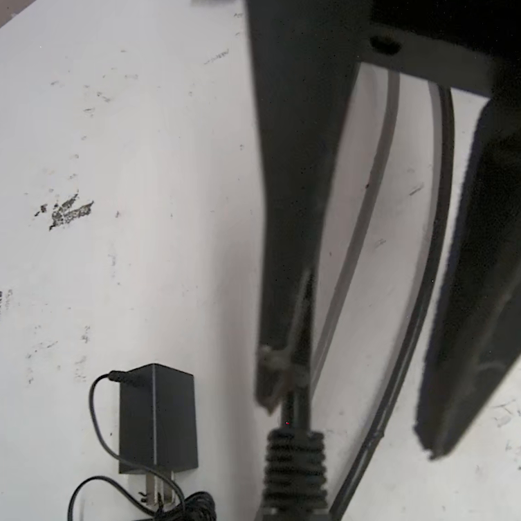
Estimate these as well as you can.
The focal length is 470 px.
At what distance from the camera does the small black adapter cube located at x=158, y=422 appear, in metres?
About 0.234 metres from the camera.
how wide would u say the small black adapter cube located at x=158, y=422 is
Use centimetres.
Best guess: 3.9 centimetres.
